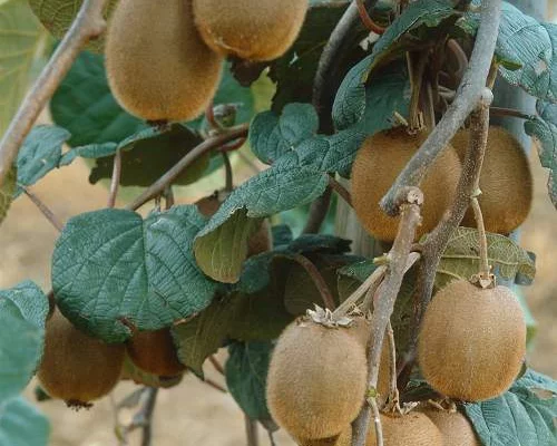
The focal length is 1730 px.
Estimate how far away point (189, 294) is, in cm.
97.0
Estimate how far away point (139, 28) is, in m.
0.892
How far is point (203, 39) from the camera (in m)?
0.892
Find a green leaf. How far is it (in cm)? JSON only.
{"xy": [129, 271], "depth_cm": 98.5}
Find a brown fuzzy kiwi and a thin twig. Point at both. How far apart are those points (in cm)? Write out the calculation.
Brown fuzzy kiwi: pixel (471, 341), depth ≈ 83.3 cm
Thin twig: pixel (187, 163), depth ≈ 110.5 cm
Offset in the image plane ≈ 17.8 cm
Depth offset = 110.5 − 83.3 = 27.2 cm
Distance = √(offset in the image plane² + depth offset²) = √(17.8² + 27.2²) = 32.5 cm
